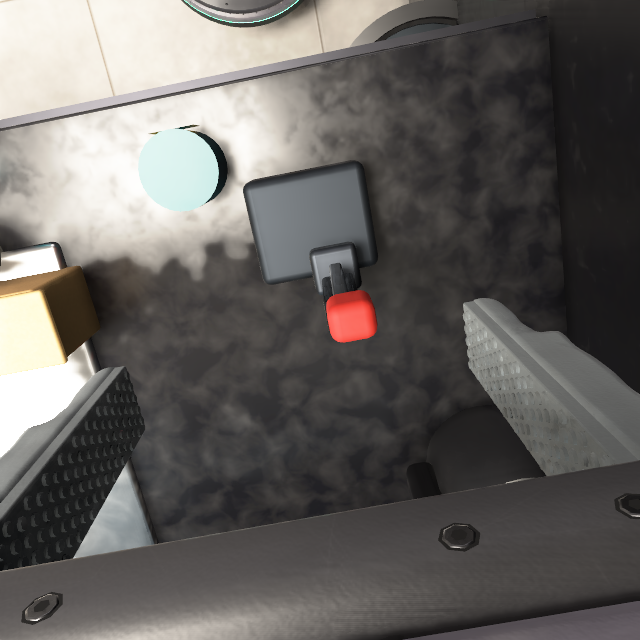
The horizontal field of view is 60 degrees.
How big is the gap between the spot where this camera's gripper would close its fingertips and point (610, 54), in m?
0.599

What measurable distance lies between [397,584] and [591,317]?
0.788 metres

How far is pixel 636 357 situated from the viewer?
25.99 inches

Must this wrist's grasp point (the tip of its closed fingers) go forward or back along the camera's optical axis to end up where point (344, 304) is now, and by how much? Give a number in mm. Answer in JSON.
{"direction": "forward", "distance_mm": 271}

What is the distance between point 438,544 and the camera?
65 millimetres

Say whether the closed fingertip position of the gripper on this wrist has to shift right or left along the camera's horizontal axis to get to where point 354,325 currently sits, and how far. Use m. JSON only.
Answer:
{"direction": "right", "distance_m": 0.035}

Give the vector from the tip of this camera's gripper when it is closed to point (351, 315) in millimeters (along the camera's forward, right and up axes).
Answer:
(267, 32, 19)

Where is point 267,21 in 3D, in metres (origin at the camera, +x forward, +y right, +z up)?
(1.365, -0.128, 0.730)

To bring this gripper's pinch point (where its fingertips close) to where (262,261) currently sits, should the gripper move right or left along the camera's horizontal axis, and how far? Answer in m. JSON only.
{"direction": "left", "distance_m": 0.070}

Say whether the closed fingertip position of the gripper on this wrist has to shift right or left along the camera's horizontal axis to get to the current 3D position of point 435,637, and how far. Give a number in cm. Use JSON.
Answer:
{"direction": "right", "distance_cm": 1.8}

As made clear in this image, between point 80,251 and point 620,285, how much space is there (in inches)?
28.31

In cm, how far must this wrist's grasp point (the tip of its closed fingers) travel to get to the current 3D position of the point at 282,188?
56.2

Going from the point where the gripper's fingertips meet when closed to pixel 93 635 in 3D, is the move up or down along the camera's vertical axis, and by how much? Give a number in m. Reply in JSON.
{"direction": "down", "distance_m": 0.019}

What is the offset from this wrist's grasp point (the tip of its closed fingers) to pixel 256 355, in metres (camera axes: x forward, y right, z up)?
(0.671, -0.091, -0.039)

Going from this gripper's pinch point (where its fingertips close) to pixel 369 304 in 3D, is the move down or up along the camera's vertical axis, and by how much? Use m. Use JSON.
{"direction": "up", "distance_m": 0.028}

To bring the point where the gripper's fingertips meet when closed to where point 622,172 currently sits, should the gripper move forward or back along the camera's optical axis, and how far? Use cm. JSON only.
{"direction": "forward", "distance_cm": 43.1}

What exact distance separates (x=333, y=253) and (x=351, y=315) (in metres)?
0.255

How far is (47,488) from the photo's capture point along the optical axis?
4.96 inches

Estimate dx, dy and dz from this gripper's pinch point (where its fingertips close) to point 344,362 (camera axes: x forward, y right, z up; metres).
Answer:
(0.676, 0.045, -0.050)

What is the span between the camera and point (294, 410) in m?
0.884
